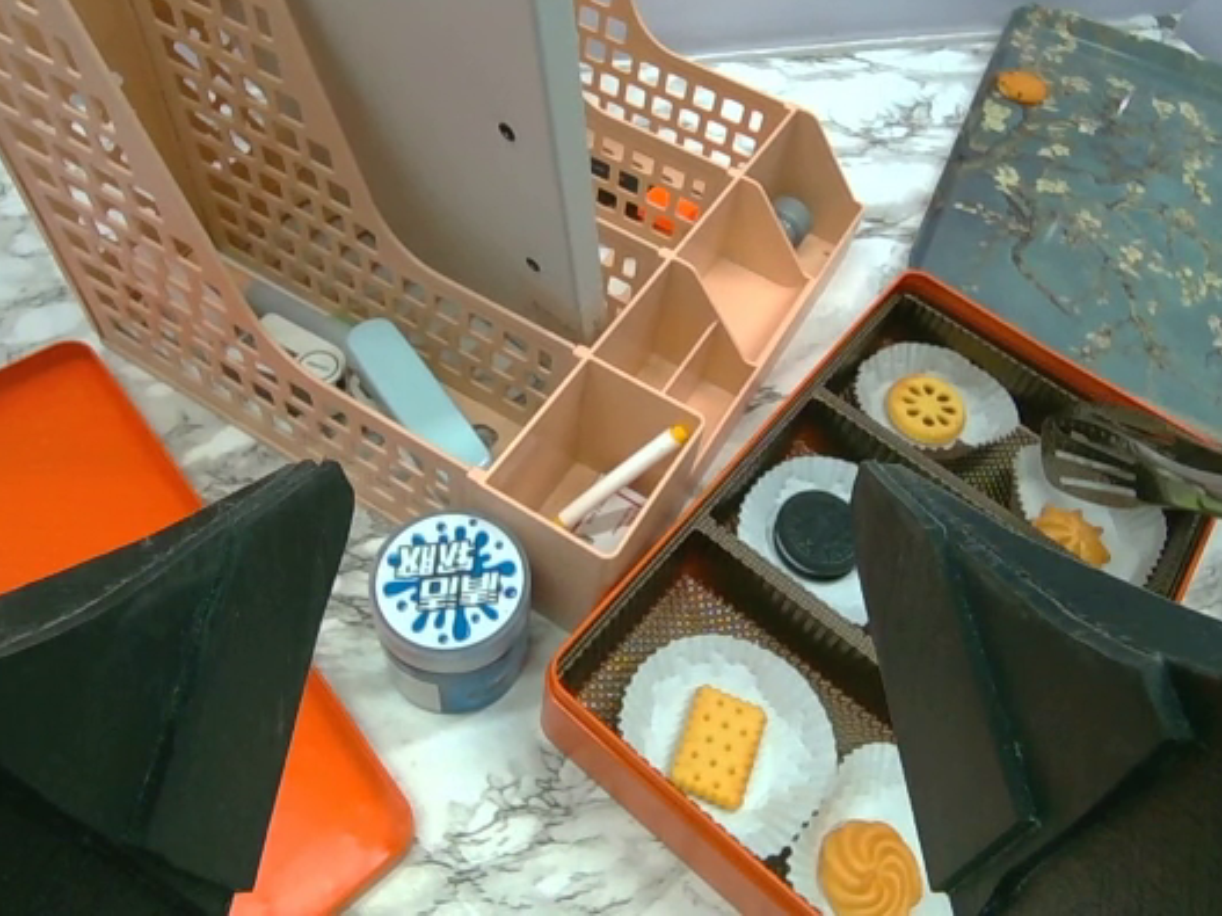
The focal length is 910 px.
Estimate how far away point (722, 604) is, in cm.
43.2
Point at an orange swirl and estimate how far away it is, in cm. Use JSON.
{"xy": [868, 868], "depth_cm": 36.3}
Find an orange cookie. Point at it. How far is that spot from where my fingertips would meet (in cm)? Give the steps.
Where the fingertips would meet: at (594, 486), depth ≈ 14.9 cm
Orange cookie: at (924, 404), depth ≈ 51.7 cm
Ahead = object depth − fingertip depth = 51.7 − 14.9 = 36.8 cm
Right of the fingertips ≈ 17.1 cm
Down from the fingertips ≈ 0.0 cm
Total distance = √(ahead² + right² + down²) = √(36.8² + 17.1² + 0.0²) = 40.6 cm
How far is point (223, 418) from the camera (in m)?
0.472
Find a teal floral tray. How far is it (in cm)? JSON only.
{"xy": [1167, 219], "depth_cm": 66.7}
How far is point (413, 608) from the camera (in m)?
0.357
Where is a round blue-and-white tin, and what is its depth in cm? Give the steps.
Position in the image: (451, 578)
Edges: (451, 513), (451, 713)
Size in pixels = 713 − 513 = 200 px
Actual size ≈ 8.6 cm
Distance = focal length × actual size / size in pixels = 910 × 8.6 / 200 = 39.1 cm
